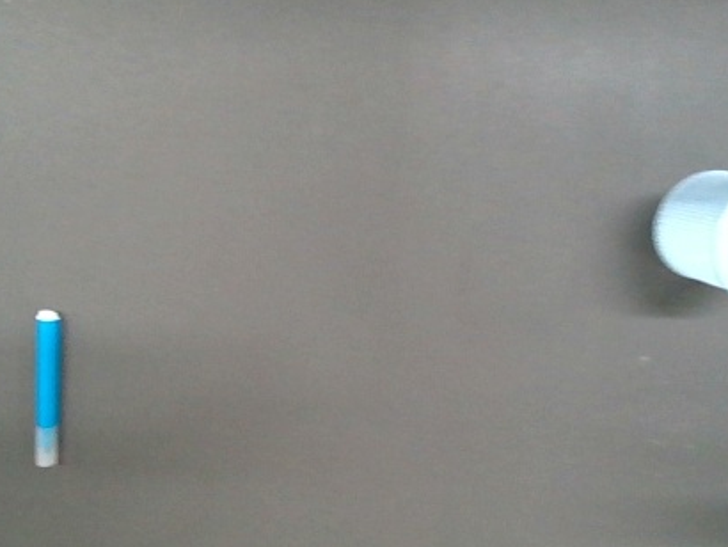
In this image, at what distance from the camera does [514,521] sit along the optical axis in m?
0.572

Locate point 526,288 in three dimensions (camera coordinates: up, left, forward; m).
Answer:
(-0.013, -0.125, 0.540)

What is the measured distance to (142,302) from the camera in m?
0.537

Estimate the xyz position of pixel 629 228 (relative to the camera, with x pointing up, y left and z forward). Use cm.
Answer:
(3.3, -20.0, 53.5)

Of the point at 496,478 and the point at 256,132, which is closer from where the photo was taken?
the point at 256,132

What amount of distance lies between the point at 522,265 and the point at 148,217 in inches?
11.43

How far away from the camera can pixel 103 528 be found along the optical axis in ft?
1.862

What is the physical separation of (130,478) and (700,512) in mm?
482

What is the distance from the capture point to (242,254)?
0.532 m

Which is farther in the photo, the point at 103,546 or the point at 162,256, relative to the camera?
the point at 103,546

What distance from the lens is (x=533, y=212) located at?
53.1 cm

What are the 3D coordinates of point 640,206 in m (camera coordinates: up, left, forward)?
(0.049, -0.206, 0.532)

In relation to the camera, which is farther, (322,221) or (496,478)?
(496,478)

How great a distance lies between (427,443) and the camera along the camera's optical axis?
0.559 meters

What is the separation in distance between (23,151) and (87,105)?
2.44 inches

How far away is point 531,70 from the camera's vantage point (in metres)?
0.515

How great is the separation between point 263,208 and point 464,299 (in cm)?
17.0

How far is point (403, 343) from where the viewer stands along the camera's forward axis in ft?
1.791

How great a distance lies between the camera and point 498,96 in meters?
0.517

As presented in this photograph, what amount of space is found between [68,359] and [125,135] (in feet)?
0.609

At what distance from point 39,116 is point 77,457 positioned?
27.7cm
